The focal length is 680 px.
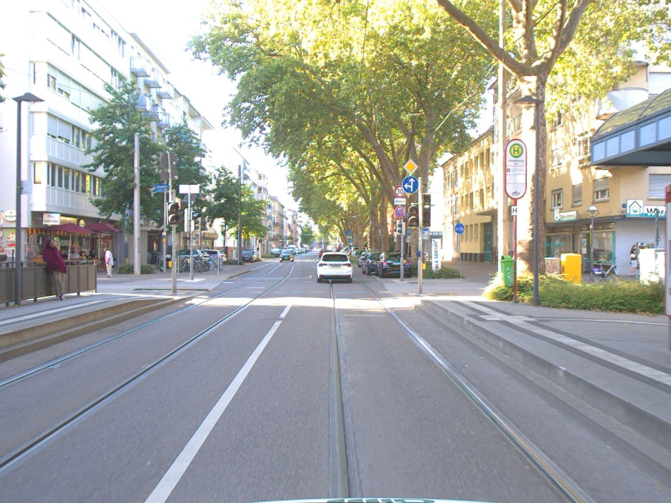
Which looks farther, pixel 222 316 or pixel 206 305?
pixel 206 305

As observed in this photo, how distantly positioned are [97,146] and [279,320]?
119 feet

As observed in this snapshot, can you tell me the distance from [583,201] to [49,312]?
36.3 m

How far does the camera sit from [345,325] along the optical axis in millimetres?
14021

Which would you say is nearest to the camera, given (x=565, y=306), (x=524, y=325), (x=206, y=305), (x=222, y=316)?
(x=524, y=325)

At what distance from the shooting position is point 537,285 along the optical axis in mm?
16864

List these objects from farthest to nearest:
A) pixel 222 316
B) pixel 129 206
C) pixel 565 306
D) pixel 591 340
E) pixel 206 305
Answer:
pixel 129 206 → pixel 206 305 → pixel 222 316 → pixel 565 306 → pixel 591 340

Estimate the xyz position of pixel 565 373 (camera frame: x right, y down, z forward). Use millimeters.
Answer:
(2401, 1211, 7038)

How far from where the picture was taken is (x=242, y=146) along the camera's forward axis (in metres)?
41.7

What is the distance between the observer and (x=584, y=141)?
42.5m

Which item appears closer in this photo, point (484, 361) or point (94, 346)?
point (484, 361)

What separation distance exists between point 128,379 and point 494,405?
4390 millimetres

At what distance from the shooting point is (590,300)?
49.4 feet

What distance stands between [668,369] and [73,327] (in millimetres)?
9798

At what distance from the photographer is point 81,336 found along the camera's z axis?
12.2 meters

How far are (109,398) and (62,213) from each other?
36532mm

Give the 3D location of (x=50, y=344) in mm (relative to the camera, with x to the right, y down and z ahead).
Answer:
(-4514, 1403, 10820)

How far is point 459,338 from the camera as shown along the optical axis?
38.6 feet

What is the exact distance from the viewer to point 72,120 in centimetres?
4230

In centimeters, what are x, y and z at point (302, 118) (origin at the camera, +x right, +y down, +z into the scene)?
(-176, -693, 3695)

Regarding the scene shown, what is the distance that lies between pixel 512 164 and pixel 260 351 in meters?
8.70

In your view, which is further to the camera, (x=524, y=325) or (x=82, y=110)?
(x=82, y=110)

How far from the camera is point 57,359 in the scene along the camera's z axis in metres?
9.78
